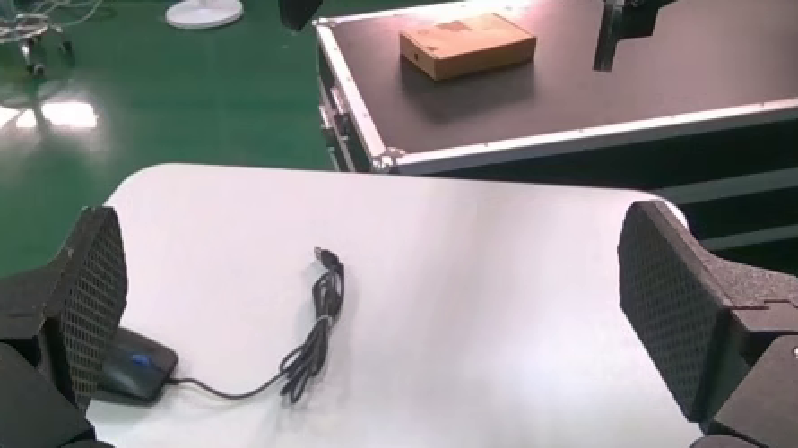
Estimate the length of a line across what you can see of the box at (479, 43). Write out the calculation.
Actual size ≈ 26.2 cm
Edge pixels: (406, 58), (529, 34)
Size in pixels = √((529 − 406)² + (58 − 34)²) = 125 px
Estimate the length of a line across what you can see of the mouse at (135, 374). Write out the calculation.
Actual size ≈ 5.5 cm
Edge pixels: (126, 404), (148, 338)
Size in pixels = √((148 − 126)² + (404 − 338)²) = 70 px
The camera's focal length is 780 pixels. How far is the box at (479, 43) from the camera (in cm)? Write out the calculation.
Depth = focal length × actual size ÷ size in pixels = 780 × 26.2 ÷ 125 = 163.5 cm
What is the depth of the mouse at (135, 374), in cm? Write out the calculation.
Depth = focal length × actual size ÷ size in pixels = 780 × 5.5 ÷ 70 = 61.3 cm
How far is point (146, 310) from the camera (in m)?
0.657
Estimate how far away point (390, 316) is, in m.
0.651
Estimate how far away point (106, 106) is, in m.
2.747
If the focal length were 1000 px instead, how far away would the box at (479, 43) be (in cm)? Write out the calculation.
Depth = focal length × actual size ÷ size in pixels = 1000 × 26.2 ÷ 125 = 209.6 cm
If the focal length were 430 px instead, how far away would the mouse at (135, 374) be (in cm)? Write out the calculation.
Depth = focal length × actual size ÷ size in pixels = 430 × 5.5 ÷ 70 = 33.8 cm
